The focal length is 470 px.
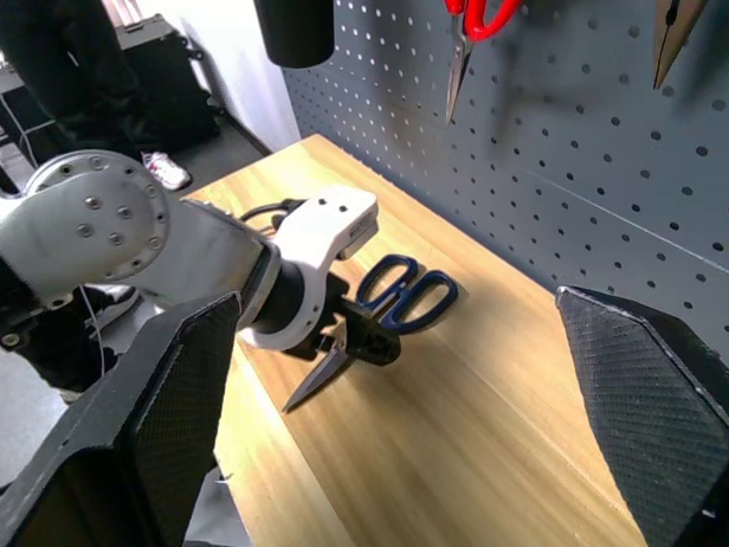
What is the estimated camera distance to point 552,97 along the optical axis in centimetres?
31.5

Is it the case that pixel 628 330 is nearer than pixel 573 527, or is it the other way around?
pixel 628 330

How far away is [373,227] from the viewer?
35.1 cm

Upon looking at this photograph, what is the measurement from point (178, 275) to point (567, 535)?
0.862ft

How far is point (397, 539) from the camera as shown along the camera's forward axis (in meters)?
0.288

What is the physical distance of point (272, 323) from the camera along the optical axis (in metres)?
0.289

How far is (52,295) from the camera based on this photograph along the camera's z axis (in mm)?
209

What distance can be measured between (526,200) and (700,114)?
0.168 m

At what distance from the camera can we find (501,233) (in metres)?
0.445

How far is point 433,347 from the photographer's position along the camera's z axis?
1.247ft

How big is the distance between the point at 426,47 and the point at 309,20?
0.102 meters

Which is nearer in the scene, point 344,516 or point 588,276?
point 344,516

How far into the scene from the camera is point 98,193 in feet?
0.651

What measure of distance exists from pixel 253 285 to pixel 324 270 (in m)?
0.053

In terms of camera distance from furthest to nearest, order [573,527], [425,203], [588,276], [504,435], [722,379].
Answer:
1. [425,203]
2. [588,276]
3. [504,435]
4. [573,527]
5. [722,379]

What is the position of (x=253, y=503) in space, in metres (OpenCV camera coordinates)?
(-0.077, 0.160, 0.323)

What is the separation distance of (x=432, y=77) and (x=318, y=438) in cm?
32.3

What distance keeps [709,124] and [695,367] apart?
234mm

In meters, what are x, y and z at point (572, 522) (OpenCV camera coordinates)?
(0.122, 0.147, 0.275)

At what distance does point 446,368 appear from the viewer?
364 millimetres

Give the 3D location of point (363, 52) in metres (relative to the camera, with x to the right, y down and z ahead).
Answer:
(0.000, -0.235, 0.497)

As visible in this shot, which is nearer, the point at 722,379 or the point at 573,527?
the point at 722,379

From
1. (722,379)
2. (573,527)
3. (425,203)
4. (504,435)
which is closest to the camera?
(722,379)
